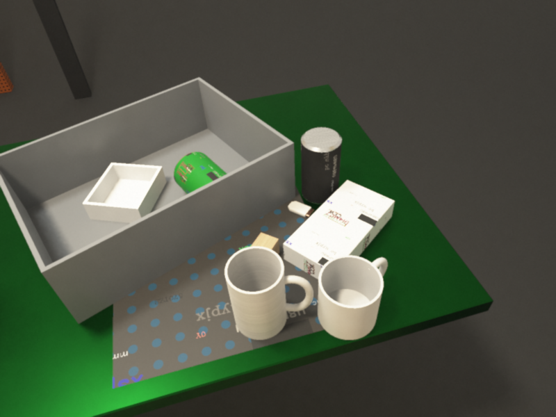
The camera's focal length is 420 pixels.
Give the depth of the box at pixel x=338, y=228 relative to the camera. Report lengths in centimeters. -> 65.7 cm
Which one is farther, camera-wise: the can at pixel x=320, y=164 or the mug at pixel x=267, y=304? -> the can
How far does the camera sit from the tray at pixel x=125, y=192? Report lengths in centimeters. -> 79.1 cm
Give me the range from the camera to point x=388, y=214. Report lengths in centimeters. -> 69.7 cm
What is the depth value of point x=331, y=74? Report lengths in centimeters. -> 258.6 cm
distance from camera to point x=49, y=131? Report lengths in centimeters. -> 228.5 cm
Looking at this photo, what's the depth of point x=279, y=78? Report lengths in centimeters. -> 258.0 cm
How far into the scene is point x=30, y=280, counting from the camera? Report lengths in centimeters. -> 66.2 cm
